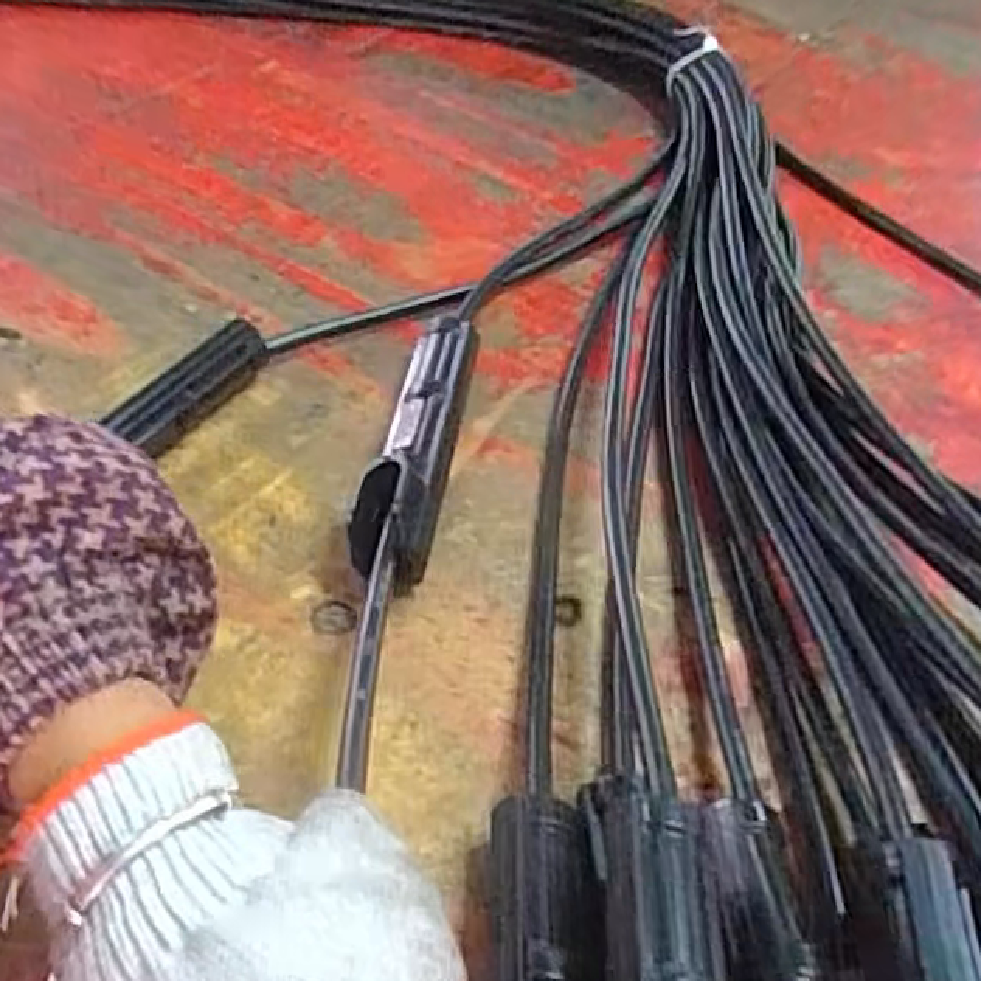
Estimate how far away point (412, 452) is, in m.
0.427
